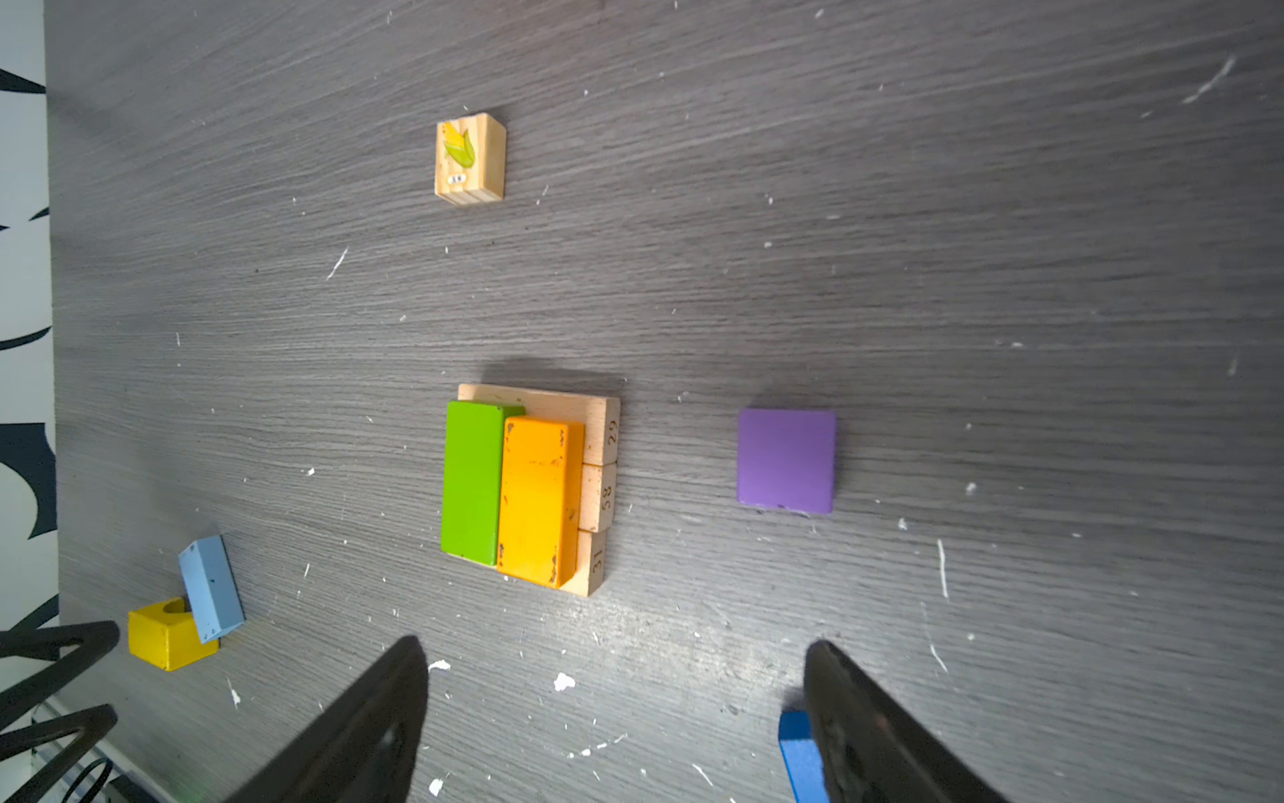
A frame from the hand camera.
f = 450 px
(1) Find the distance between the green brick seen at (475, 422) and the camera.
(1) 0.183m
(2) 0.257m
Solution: (1) 0.183m
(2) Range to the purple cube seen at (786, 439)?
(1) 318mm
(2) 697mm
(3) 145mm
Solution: (3) 145mm
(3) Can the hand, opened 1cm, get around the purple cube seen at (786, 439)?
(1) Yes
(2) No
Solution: (2) No
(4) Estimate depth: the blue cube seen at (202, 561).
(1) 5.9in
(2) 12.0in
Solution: (2) 12.0in
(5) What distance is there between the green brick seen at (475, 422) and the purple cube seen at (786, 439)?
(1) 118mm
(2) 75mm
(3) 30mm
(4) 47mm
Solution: (1) 118mm
